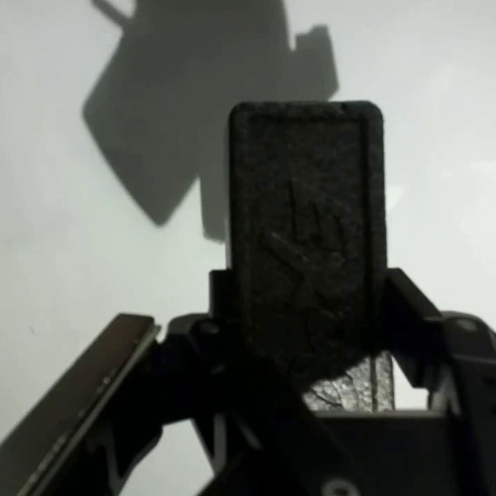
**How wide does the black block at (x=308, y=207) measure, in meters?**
0.049m

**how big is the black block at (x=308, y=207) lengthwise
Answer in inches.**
3.6in

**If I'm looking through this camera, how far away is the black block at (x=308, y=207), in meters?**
0.160m

